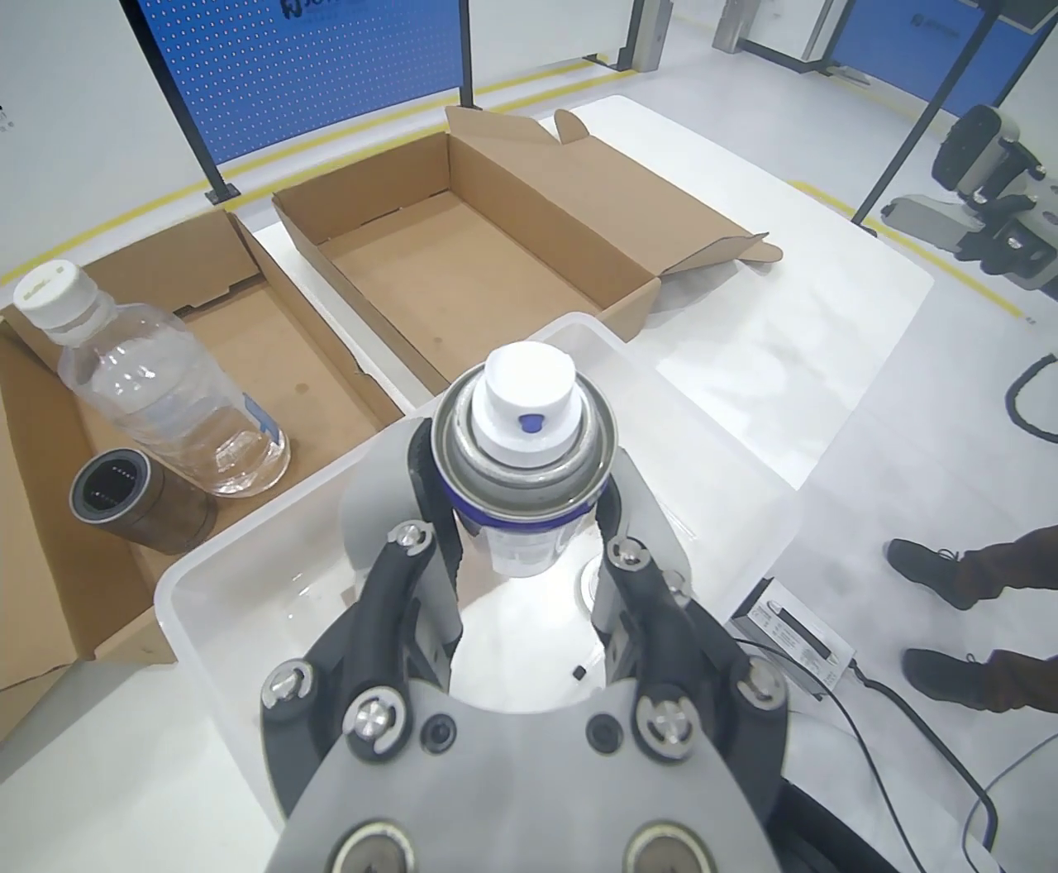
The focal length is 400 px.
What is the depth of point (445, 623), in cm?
9.7
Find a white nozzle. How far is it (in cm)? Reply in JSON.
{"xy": [526, 404], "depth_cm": 8.2}
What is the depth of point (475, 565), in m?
0.287
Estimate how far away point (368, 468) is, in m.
0.107
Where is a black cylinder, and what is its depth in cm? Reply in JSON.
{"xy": [122, 492], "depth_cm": 23.7}
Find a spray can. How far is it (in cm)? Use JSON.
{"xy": [523, 437], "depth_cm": 8.9}
